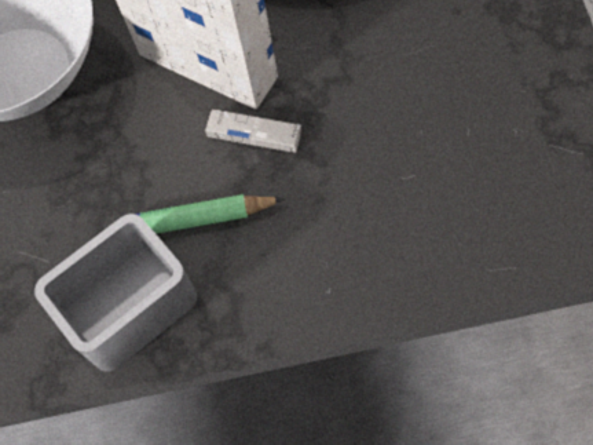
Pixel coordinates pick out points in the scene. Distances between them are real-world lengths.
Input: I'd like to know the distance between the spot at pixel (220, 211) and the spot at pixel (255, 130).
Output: About 2.7 inches.
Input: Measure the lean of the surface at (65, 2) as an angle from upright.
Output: About 31°.
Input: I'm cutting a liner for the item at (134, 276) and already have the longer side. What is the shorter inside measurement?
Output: About 1.9 inches.
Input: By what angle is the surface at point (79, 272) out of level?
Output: About 90°.
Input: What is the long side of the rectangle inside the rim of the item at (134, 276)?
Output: About 2.7 inches.
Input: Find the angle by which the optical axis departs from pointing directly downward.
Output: About 23°.
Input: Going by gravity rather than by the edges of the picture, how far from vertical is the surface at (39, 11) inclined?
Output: About 36°.
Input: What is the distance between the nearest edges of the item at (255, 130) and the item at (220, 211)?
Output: About 1.5 inches.
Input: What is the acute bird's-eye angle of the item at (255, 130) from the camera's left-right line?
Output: About 13°.
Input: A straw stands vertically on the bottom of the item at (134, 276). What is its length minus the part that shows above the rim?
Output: About 1.8 inches.
